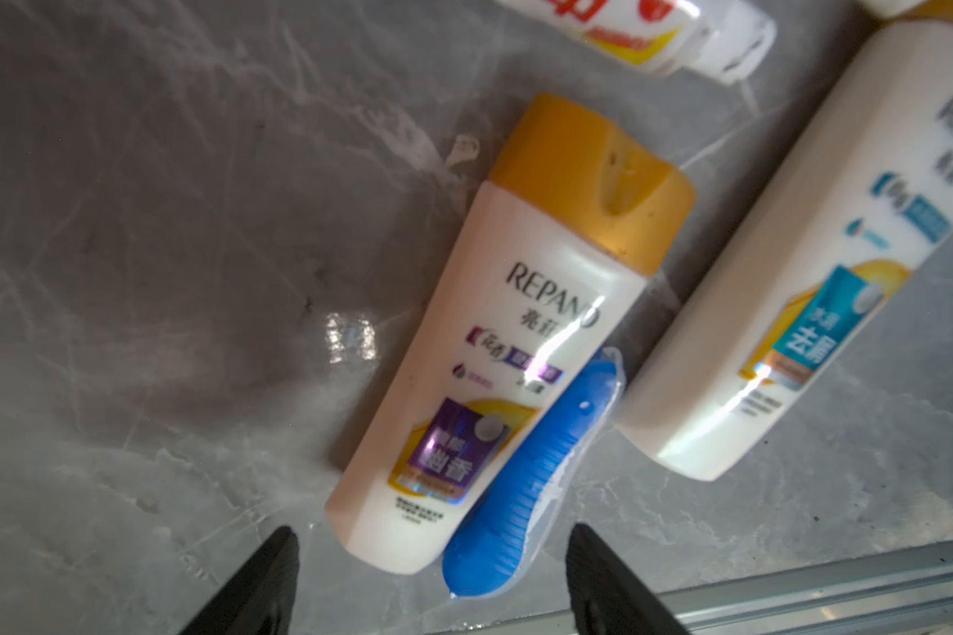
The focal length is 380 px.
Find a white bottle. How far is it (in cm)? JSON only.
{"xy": [491, 351], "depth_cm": 8.3}
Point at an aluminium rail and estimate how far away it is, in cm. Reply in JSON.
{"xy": [725, 615], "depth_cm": 21.0}
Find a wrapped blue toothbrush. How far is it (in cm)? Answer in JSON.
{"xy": [520, 485], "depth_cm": 12.3}
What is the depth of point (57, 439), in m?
0.109
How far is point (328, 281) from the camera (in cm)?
9.7
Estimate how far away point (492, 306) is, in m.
0.079
